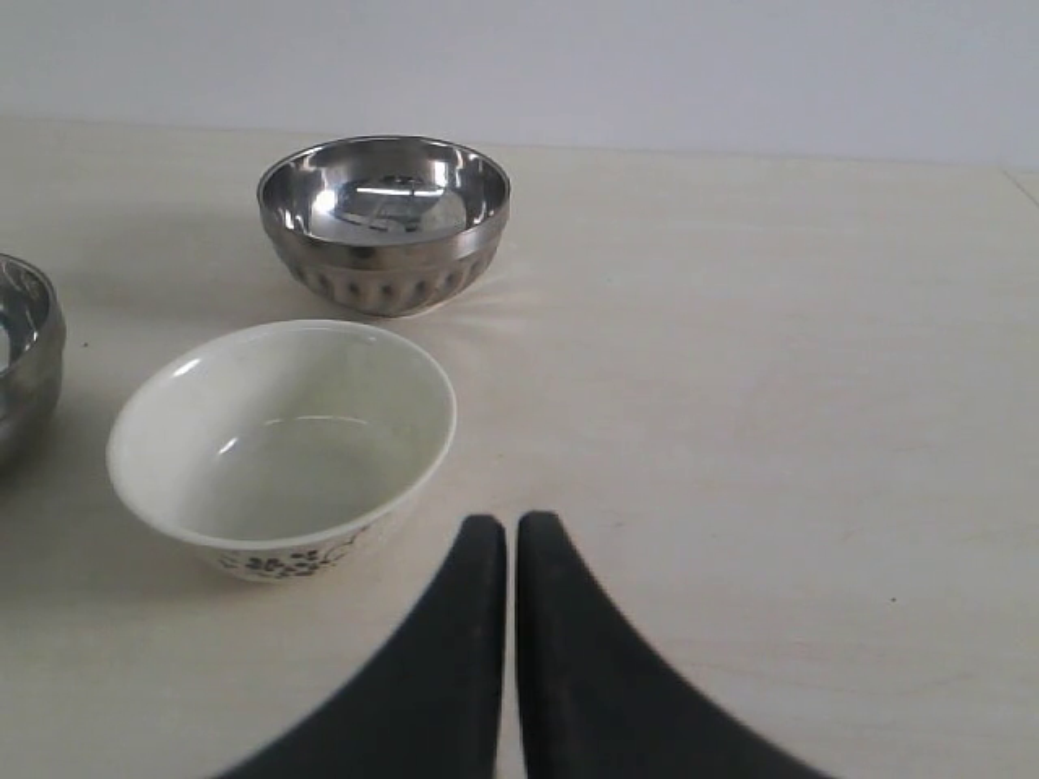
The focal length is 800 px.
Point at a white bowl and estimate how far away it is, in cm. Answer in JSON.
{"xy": [284, 440], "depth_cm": 36.7}
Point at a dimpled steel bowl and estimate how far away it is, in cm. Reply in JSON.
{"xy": [385, 219], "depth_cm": 47.7}
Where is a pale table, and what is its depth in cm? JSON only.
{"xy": [780, 374], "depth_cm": 43.1}
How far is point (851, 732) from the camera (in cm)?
27.1
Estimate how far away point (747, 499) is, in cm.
35.5
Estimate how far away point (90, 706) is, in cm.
26.8
